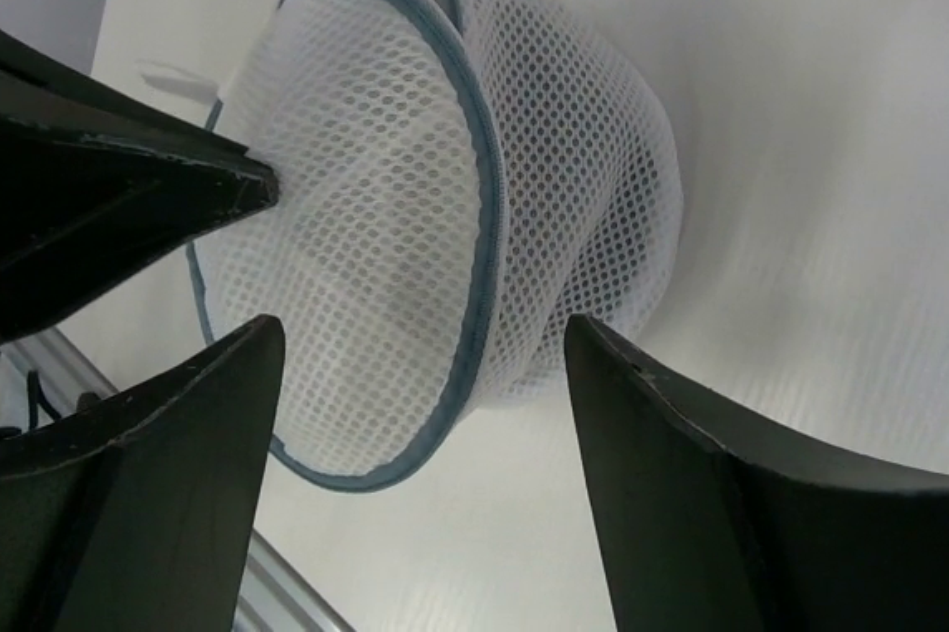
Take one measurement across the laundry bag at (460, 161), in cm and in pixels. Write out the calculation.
Physical span: about 17.1 cm
Edge pixels: (274, 451), (562, 3)
Span in the image = sqrt((562 - 274)^2 + (451 - 3)^2) = 533 px
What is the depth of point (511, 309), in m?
0.177
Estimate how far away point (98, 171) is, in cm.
15.5
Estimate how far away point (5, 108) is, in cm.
13.1
